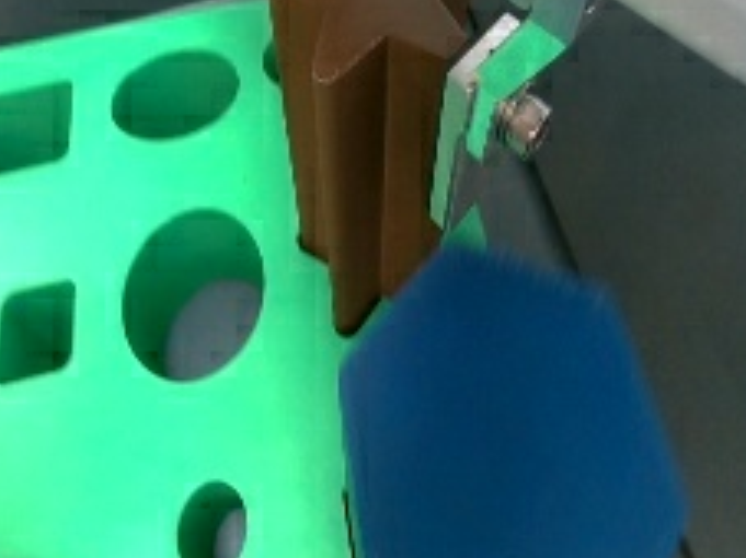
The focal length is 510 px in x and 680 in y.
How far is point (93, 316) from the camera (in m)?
0.188
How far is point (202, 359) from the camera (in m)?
0.226
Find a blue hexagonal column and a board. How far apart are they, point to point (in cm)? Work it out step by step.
Blue hexagonal column: pixel (504, 474), depth ≈ 7.1 cm
Board: pixel (80, 228), depth ≈ 20.1 cm
Difference across the image ≈ 13.2 cm
Depth difference = 20.1 - 7.1 = 13.0 cm
Total distance = sqrt(difference across the image^2 + depth difference^2) = sqrt(13.2^2 + 13.0^2) = 18.5 cm
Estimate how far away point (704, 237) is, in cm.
21.0
